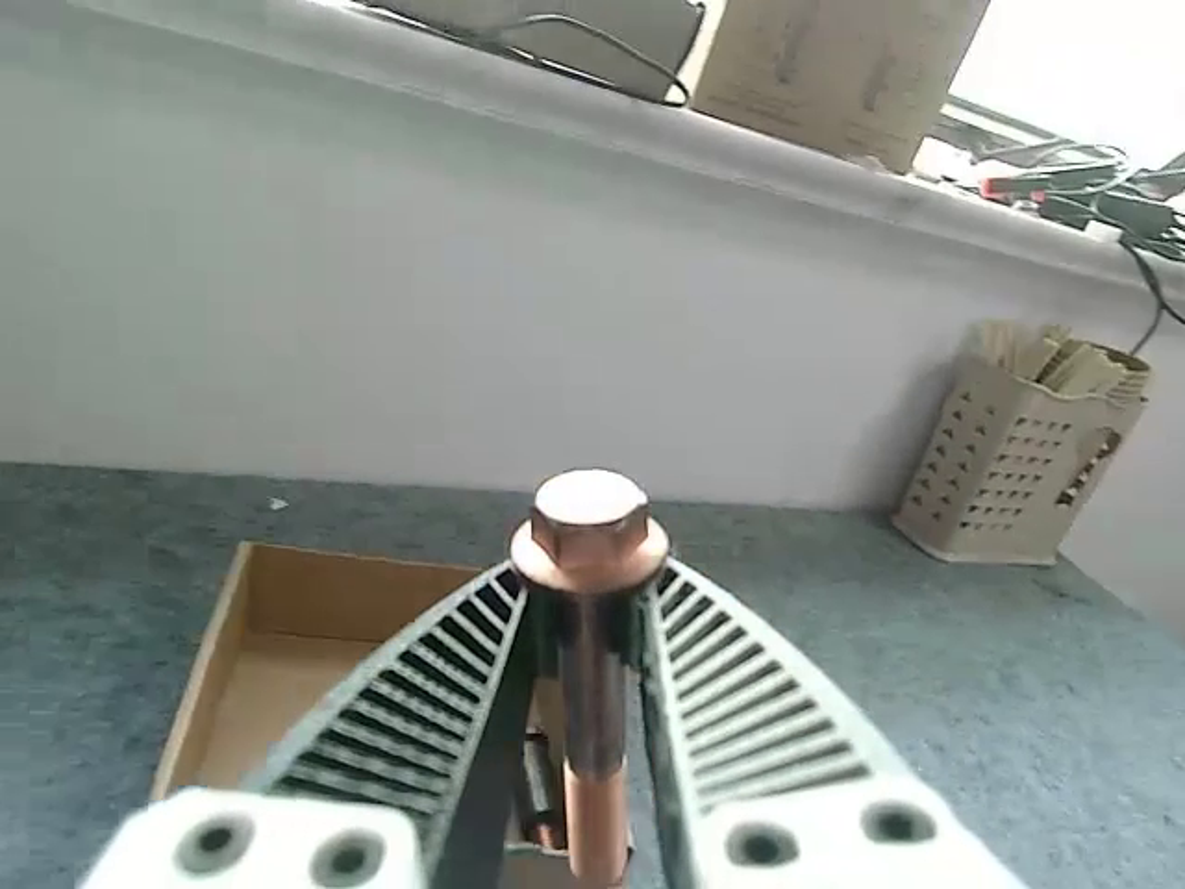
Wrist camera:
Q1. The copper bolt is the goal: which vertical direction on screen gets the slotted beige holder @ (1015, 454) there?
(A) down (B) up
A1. (A) down

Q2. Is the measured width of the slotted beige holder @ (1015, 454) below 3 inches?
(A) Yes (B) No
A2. (B) No

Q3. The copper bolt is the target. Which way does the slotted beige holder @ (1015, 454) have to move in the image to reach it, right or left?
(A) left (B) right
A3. (A) left

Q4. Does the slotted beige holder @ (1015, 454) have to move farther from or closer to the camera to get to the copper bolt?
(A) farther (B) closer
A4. (B) closer

